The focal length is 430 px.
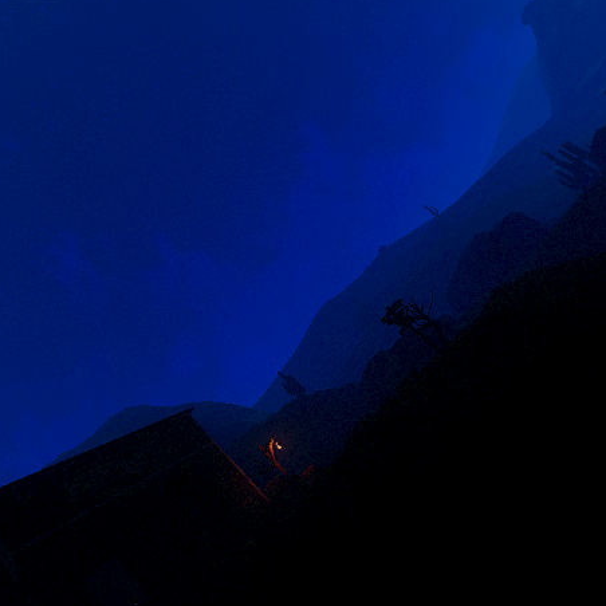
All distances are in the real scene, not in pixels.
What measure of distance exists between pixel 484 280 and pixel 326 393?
20.1m

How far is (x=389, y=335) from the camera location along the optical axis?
2764 inches

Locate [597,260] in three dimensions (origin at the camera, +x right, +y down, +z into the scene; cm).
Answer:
(1103, -147, 1682)

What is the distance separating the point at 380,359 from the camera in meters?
36.6

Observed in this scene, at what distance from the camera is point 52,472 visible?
14.8m

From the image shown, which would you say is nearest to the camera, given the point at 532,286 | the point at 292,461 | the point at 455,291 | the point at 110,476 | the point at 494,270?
the point at 110,476

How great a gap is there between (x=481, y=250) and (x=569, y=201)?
2223cm

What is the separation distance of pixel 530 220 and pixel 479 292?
8.20 m

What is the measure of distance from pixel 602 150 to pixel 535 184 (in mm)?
29342

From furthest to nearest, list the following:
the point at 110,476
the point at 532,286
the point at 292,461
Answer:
the point at 292,461 > the point at 532,286 > the point at 110,476

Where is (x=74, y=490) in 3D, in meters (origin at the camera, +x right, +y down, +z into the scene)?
(-8.36, 6.86, 14.73)

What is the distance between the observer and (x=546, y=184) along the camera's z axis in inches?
2653

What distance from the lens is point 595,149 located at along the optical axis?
140 ft

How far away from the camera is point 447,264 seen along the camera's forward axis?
66.8m

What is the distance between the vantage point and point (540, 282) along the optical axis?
1751cm

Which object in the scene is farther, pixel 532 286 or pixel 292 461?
pixel 292 461

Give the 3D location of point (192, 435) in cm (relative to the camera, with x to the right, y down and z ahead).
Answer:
(-546, 655, 2029)

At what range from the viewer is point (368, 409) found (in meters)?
36.2

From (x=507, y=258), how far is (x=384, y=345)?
33.7m

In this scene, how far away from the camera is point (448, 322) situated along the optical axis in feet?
118

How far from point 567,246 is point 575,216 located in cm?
298

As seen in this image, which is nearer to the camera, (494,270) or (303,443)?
(303,443)
